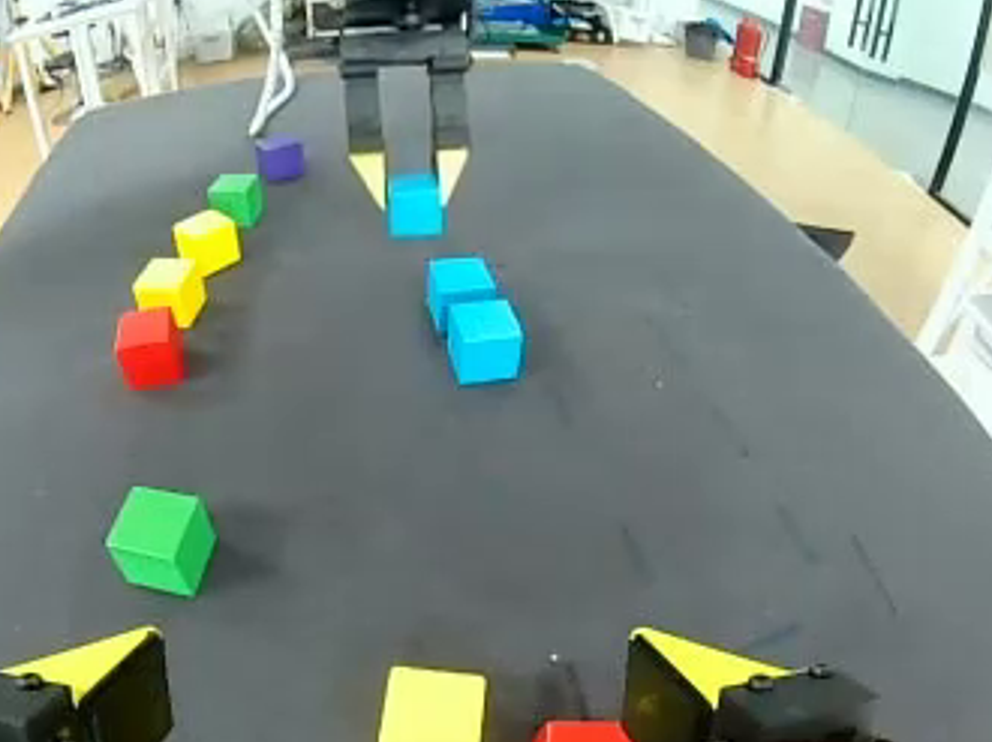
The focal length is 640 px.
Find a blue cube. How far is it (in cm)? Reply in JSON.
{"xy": [482, 331], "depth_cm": 30.3}
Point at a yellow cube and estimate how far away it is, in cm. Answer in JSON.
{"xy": [437, 710], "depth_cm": 17.7}
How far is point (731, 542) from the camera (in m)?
0.25
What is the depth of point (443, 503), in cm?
26.9
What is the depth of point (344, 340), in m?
0.34
